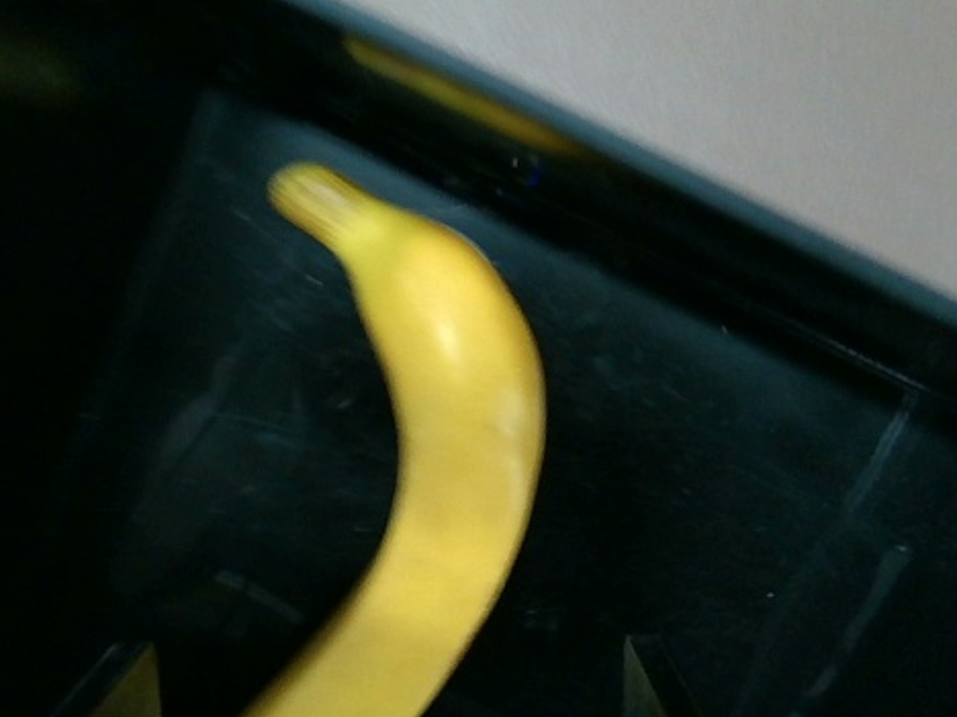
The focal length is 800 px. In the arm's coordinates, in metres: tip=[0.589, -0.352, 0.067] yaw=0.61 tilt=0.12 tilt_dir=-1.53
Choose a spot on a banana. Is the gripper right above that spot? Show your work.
Banana: pixel (428, 472)
Spot straight below the gripper: (415, 570)
Error right in the image ≈ 0.004 m
Error up in the image ≈ 0.025 m
Image right, in the arm's axes = (cos(yaw), sin(yaw)) = (cos(0.61), sin(0.61)) = (0.820, 0.573)
Image up, in the arm's axes = (-sin(yaw), cos(yaw)) = (-0.573, 0.820)
Move = error right * image right + error up * image up = 0.004 * (0.820, 0.573) + 0.025 * (-0.573, 0.820) = (-0.011, 0.023) m
Target = tip + move = (0.589, -0.352) + (-0.011, 0.023) = (0.578, -0.329) m
Length of the move = sqrt((-0.011)^2 + 0.023^2) = 0.025 m
Lined up (within 0.02 m)? 0.025 >= 0.02, so no
